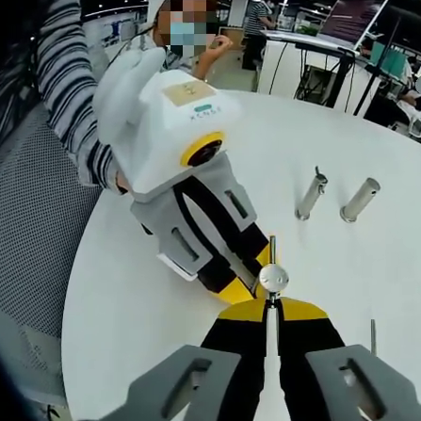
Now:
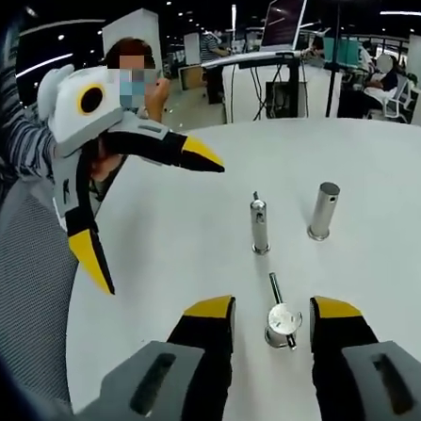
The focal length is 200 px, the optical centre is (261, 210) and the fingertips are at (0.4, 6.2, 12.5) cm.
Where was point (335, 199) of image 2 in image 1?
[375, 193]
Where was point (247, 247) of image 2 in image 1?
[289, 208]
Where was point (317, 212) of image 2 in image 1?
[356, 198]
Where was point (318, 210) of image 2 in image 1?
[358, 197]
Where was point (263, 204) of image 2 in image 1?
[325, 179]
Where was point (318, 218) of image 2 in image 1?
[355, 203]
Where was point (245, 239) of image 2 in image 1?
[288, 201]
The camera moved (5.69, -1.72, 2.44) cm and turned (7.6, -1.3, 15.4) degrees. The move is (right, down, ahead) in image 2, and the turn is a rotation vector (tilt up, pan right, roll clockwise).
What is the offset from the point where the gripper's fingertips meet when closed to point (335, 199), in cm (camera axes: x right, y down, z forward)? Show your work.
In image 1: (375, 193)
Lens distortion: too large to triangulate
Estimated depth: about 17.2 cm
Right of the camera: about 6.7 cm
Down from the camera: about -1.0 cm
Offset = (right, down, depth) - fingertips = (6.7, -1.0, 17.2) - (0.4, 6.2, 12.5) = (6.3, -7.2, 4.7) cm
Between the fingers? no
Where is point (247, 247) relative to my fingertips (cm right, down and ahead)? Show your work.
In image 1: (289, 208)
Lens distortion: small
Corrected for the turn = (289, 208) rotated by (-7.6, 1.3, -15.4) degrees = (296, 226)
Parallax in x = 296 - 247 = 49 px
Pixels from centre = 296 - 261 = 35 px
Depth = (focal length * move right - pixels from centre * move ahead) / parallax = (200 * 5.69 - 35 * 2.44) / 49 = (1138 - 85.4) / 49 = 1052.6 / 49 = 21.5 cm
Right of the camera = (x - centre x) * depth / focal length = (247 - 261) * 21.5 / 200 = -1.5 cm
Down from the camera = (y - centre y) * depth / focal length = (247 - 210) * 21.5 / 200 = 4.0 cm
Offset = (right, down, depth) - fingertips = (-1.5, 4.0, 21.5) - (0.4, 6.2, 12.5) = (-1.9, -2.2, 9.0) cm
Between the fingers? no
